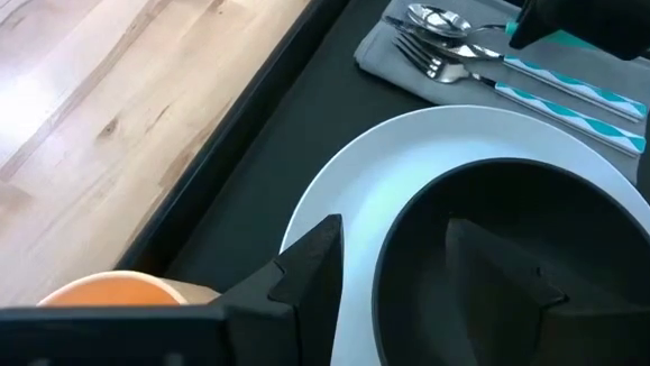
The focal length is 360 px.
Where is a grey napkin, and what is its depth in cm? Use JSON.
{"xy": [632, 79], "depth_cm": 32.4}
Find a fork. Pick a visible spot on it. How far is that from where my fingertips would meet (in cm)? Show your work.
Where the fingertips would meet: pixel (395, 231), depth ≈ 11.0 cm
Fork: pixel (442, 69), depth ≈ 32.5 cm
Forward = object depth - fingertip depth = 32.5 - 11.0 = 21.5 cm
Right of the fingertips ≈ 6.2 cm
Down from the fingertips ≈ -10.7 cm
Straight-line distance = sqrt(forward^2 + right^2 + down^2) = sqrt(21.5^2 + 6.2^2 + (-10.7)^2) = 24.8 cm
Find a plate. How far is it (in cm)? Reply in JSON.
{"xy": [440, 137], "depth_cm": 29.8}
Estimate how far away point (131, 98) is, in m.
0.31
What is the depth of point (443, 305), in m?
0.25
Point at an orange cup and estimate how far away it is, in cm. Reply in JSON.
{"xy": [116, 287], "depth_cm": 17.7}
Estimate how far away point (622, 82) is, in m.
0.32
